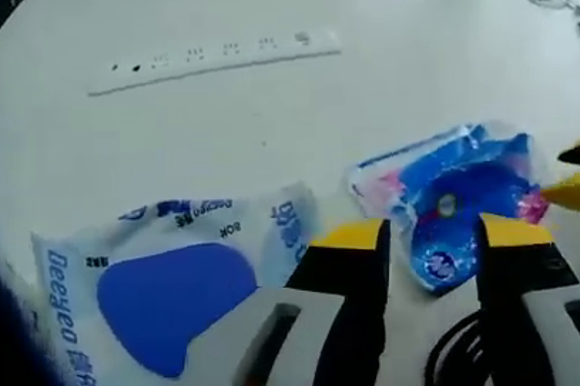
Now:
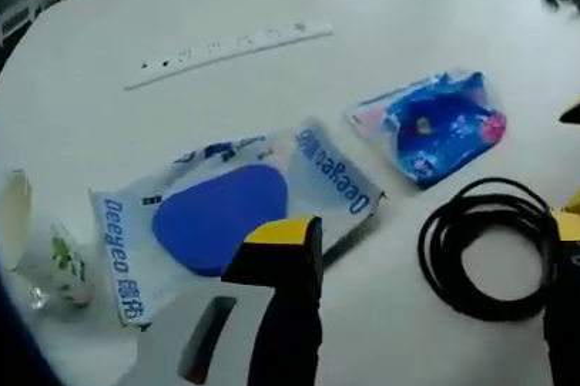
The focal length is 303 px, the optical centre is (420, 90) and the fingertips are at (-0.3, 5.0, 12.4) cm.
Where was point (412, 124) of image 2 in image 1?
[433, 206]
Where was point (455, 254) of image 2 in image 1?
out of view
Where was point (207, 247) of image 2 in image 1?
[158, 338]
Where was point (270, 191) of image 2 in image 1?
[232, 280]
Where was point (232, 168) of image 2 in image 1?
[188, 244]
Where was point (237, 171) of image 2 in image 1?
[193, 248]
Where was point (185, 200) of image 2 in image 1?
[133, 271]
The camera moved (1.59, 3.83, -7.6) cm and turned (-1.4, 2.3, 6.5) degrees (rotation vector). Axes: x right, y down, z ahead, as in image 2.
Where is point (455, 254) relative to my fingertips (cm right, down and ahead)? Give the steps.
Same point in image 1: out of view, so can't triangulate
Estimated depth ≈ 17.8 cm
Right of the camera ≈ 2.3 cm
Down from the camera ≈ 10.8 cm
Offset = (right, down, depth) − fingertips = (2.3, 10.8, 17.8) − (-0.3, 5.0, 12.4) = (2.6, 5.8, 5.4) cm
If I closed now, would that point be between the fingertips? no
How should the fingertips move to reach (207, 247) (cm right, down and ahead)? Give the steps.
Same point in image 1: (158, 338)
Lens distortion: too large to triangulate
Estimated depth ≈ 13.5 cm
Right of the camera ≈ -13.4 cm
Down from the camera ≈ 9.8 cm
Offset = (right, down, depth) − fingertips = (-13.4, 9.8, 13.5) − (-0.3, 5.0, 12.4) = (-13.1, 4.8, 1.1) cm
If I closed now, would that point be between the fingertips? no
